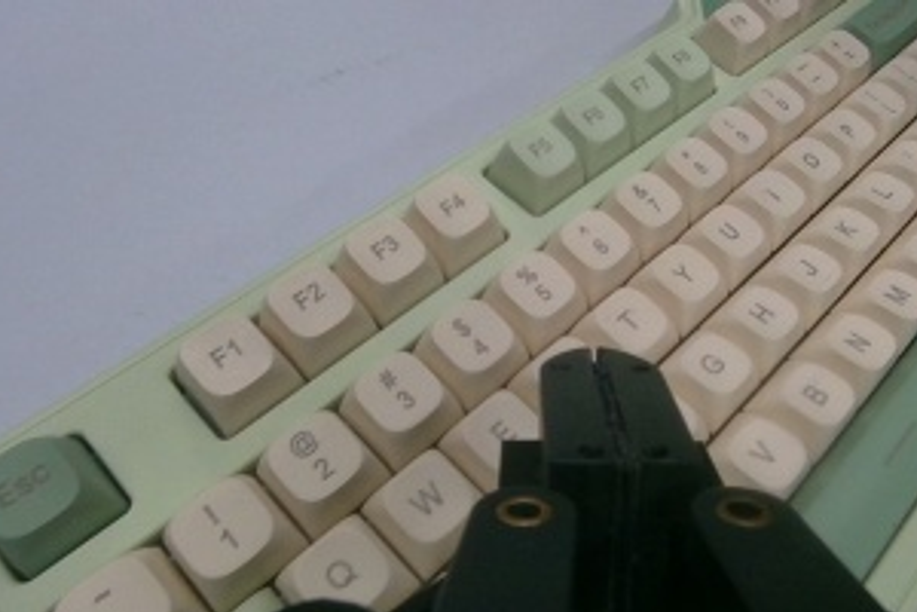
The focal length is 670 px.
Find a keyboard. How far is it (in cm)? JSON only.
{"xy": [826, 206], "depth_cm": 17.1}
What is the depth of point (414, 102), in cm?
22.8
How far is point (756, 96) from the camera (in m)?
0.181
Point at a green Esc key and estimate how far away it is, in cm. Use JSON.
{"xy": [44, 497], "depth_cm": 10.8}
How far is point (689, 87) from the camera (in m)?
0.181
